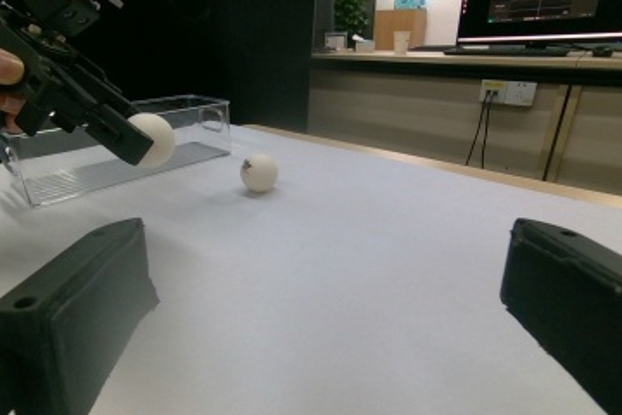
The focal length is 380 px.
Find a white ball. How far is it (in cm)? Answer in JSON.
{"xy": [258, 166], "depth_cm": 37.8}
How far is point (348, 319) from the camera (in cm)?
21.9
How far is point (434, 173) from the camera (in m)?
0.44
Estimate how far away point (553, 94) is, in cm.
124.9
